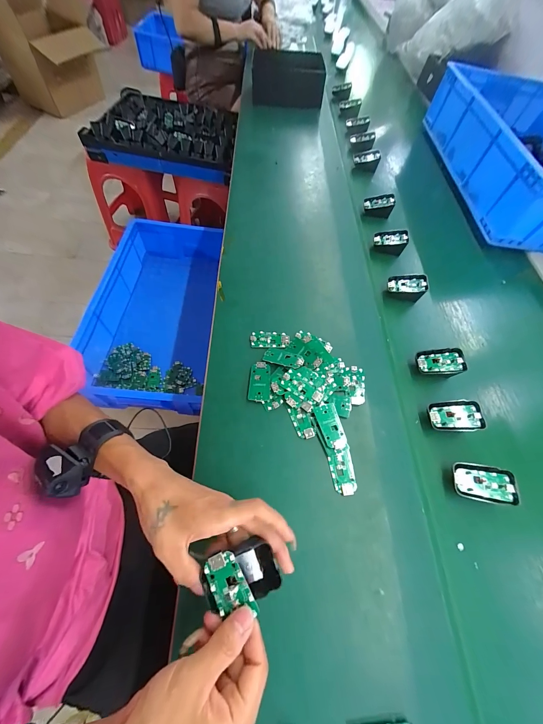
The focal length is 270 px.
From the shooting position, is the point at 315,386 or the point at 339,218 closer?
the point at 315,386

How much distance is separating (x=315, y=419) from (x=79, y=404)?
12.22 inches

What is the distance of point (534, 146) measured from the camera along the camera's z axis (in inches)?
31.75

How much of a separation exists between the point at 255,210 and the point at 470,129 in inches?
25.47

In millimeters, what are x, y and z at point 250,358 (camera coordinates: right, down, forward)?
(-34, -6, 444)

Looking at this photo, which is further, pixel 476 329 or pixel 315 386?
pixel 476 329

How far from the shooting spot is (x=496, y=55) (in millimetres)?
1110

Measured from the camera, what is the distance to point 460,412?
397 millimetres

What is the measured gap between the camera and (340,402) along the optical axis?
407 millimetres

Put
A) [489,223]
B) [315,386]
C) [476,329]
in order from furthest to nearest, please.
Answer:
1. [489,223]
2. [476,329]
3. [315,386]

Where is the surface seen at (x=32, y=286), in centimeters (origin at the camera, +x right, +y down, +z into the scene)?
(-126.8, -40.0, 144.6)

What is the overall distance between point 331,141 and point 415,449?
858 millimetres

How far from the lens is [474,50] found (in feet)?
3.59

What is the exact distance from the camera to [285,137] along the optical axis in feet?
2.48

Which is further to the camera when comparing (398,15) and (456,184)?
(398,15)

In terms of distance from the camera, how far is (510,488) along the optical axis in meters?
0.35

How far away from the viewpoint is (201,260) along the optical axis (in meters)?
1.05

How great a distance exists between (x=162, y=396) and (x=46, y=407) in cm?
33.4

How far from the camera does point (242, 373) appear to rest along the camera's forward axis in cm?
43.0

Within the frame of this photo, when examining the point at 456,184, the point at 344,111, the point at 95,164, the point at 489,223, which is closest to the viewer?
the point at 489,223

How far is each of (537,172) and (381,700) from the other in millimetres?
851

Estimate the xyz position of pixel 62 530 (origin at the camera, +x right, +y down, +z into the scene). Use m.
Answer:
(-0.237, 0.191, 0.310)

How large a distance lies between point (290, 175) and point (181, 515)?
2.598 ft
